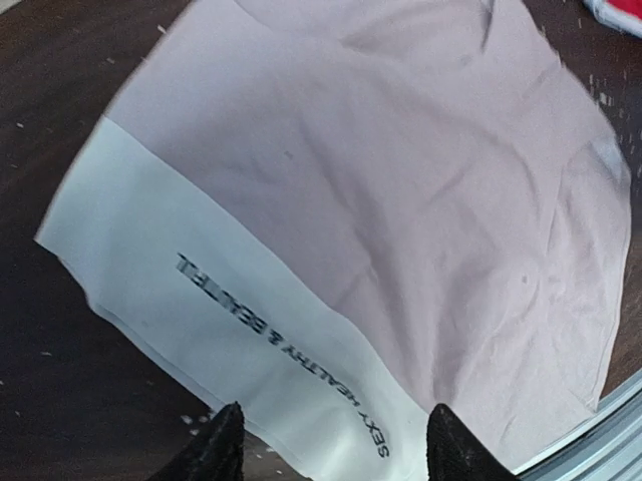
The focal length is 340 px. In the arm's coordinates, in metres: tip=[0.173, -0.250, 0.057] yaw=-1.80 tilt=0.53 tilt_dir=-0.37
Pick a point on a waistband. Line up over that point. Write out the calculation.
Waistband: pixel (202, 291)
Spot straight below the gripper: (325, 377)
Error right in the picture: about -0.055 m
Error up in the picture: about 0.038 m
Picture right, in the arm's axes = (cos(yaw), sin(yaw)) = (cos(-1.80), sin(-1.80)) = (-0.227, -0.974)
Picture up, in the arm's axes = (-sin(yaw), cos(yaw)) = (0.974, -0.227)
Move = error right * picture right + error up * picture up = -0.055 * (-0.227, -0.974) + 0.038 * (0.974, -0.227) = (0.049, 0.045) m
New position = tip + move = (0.173, -0.250) + (0.049, 0.045) = (0.222, -0.205) m
Length of the move = sqrt(0.049^2 + 0.045^2) = 0.067 m
Lined up to begin with (within 0.02 m)? 0.067 >= 0.02, so no
